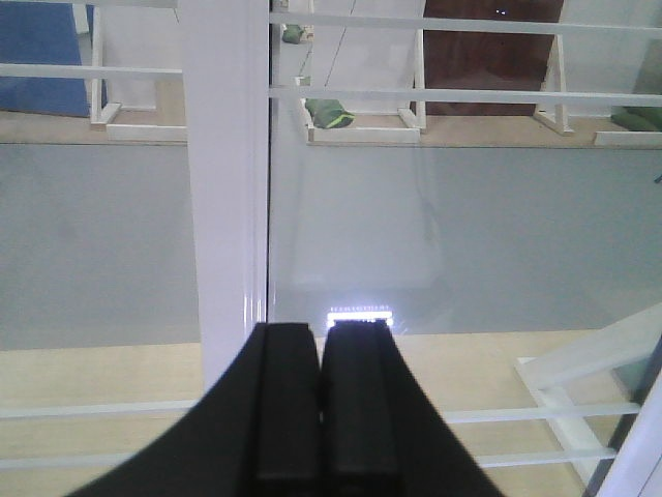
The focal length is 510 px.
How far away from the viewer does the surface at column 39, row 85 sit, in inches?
18.8 inches
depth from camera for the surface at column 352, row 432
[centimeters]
7.9 centimeters
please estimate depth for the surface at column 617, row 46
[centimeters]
50.4 centimeters
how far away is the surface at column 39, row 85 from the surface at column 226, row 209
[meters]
0.204 meters
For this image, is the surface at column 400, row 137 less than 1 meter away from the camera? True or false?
true
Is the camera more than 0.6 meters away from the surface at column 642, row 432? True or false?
true
